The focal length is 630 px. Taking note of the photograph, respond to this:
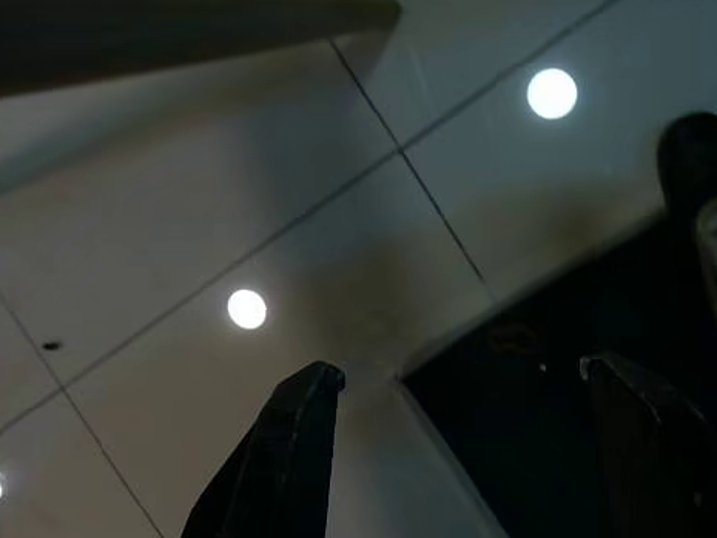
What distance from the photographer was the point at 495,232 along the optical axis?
2.103 feet

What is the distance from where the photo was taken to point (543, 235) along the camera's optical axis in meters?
0.62

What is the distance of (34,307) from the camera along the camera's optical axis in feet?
2.83

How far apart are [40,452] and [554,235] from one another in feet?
2.49

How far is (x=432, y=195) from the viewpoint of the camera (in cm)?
65.8

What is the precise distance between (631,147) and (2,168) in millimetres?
754

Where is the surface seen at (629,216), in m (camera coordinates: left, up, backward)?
(-0.263, 0.051, -0.593)

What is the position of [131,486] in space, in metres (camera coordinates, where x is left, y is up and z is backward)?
(0.304, -0.294, -0.864)

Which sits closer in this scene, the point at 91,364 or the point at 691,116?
the point at 691,116

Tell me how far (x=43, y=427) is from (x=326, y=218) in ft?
1.72

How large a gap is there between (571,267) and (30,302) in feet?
2.28

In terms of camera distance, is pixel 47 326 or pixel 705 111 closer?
pixel 705 111

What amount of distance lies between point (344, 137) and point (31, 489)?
2.254 ft

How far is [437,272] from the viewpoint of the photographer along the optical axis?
26.28 inches

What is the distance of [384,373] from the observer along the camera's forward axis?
0.71m

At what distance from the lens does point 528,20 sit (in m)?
0.60

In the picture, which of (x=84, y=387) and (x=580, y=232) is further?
(x=84, y=387)

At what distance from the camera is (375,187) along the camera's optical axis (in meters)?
0.68

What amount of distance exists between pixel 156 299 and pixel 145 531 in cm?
33.0

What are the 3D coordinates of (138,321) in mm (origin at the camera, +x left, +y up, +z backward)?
(275, -67, -813)

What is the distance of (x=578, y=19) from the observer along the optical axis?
0.58 meters
